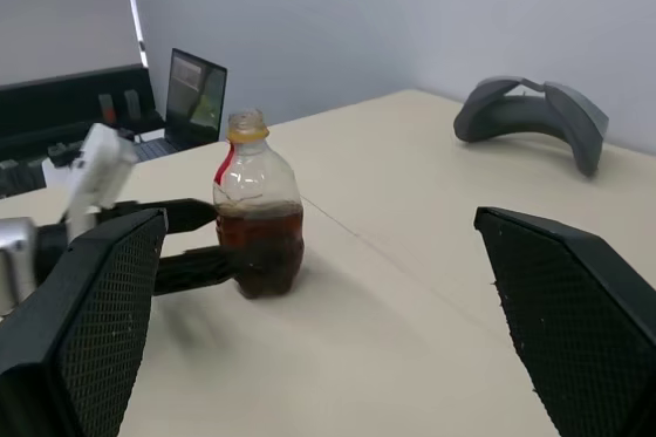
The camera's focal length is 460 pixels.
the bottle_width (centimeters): 6.4
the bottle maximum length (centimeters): 14.6
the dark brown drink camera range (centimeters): 34.7
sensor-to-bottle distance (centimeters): 33.7
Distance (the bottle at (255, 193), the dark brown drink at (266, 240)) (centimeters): 3.7
